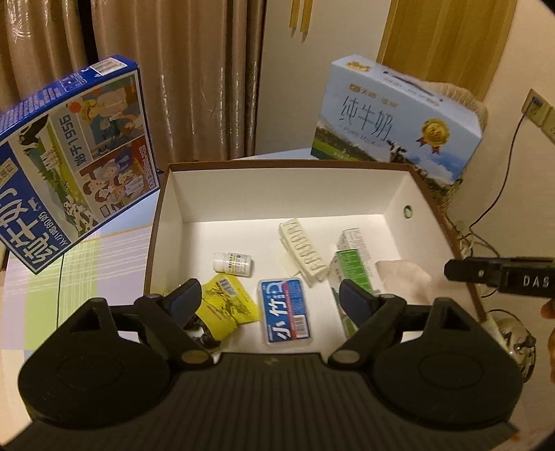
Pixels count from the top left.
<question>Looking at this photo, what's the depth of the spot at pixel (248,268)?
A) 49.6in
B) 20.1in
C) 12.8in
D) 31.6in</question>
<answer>C</answer>
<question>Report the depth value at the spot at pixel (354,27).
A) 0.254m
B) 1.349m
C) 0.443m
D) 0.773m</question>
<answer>C</answer>
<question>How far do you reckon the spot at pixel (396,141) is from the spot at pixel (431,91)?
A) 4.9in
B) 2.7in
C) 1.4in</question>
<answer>A</answer>
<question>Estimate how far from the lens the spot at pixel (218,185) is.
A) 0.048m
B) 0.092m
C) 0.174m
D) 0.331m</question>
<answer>D</answer>
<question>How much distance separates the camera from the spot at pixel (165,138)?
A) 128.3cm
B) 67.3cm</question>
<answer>A</answer>
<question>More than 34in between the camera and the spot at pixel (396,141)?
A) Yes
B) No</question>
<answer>B</answer>
